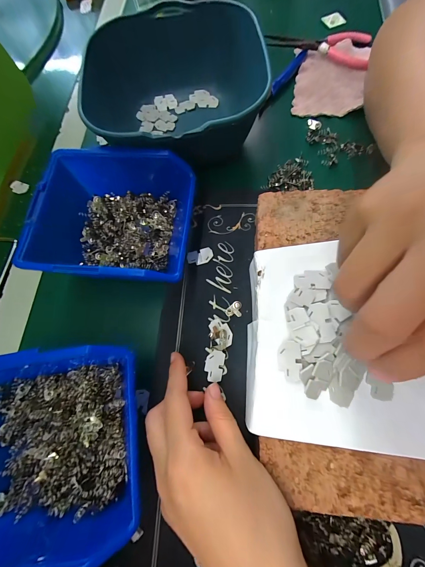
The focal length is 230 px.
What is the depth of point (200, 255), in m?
0.234
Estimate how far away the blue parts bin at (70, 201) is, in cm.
22.2
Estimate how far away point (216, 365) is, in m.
0.202
